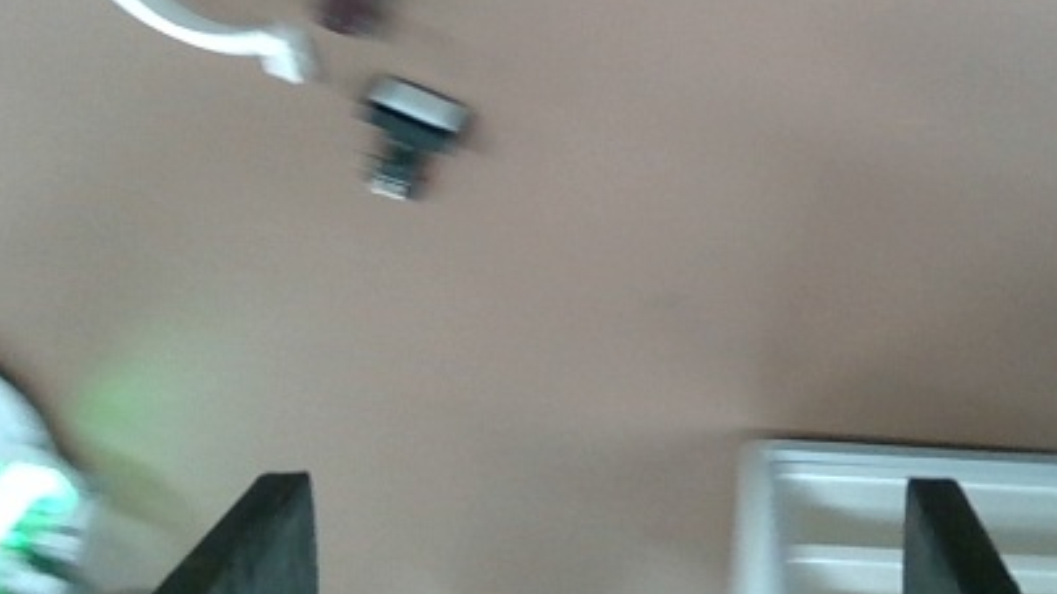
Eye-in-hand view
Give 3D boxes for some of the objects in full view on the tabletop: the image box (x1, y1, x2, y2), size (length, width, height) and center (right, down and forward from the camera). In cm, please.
- black metal connector: [364, 79, 471, 199]; [6.5, 5.1, 3.0]; [-6.5, -8.4, 56.2] cm

